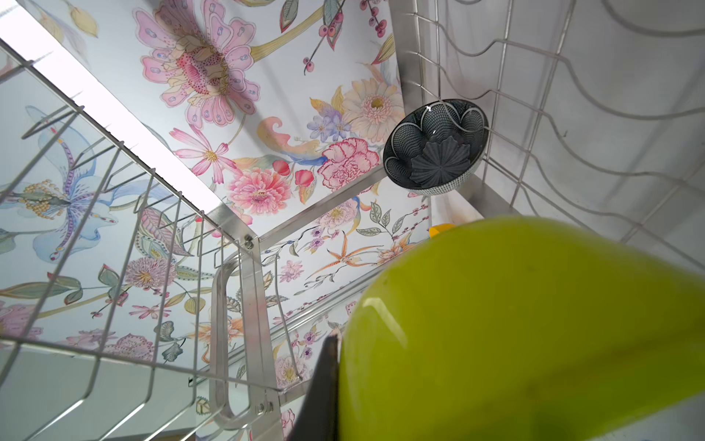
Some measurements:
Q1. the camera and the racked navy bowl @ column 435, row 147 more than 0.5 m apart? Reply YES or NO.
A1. NO

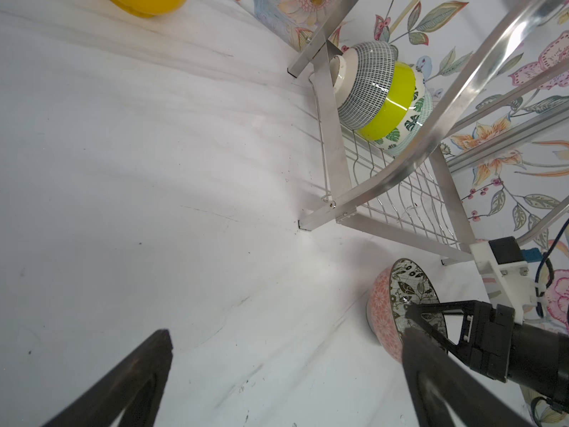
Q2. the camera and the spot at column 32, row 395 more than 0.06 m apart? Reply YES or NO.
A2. YES

